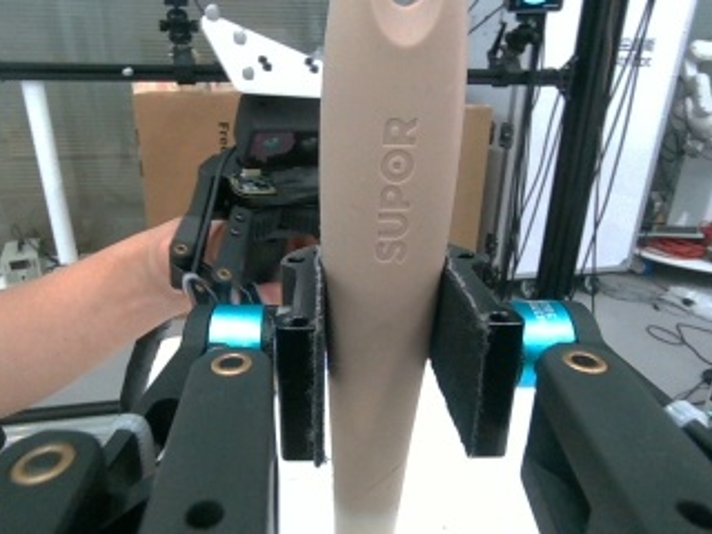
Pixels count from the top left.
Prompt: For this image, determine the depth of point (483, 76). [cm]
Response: 128.3

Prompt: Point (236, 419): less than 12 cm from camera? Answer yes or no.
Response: yes

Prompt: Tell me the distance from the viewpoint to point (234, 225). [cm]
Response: 22.4

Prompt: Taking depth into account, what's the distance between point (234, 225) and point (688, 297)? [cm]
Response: 279.4

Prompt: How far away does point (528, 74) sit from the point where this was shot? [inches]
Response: 51.2

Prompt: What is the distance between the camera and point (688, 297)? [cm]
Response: 245.2

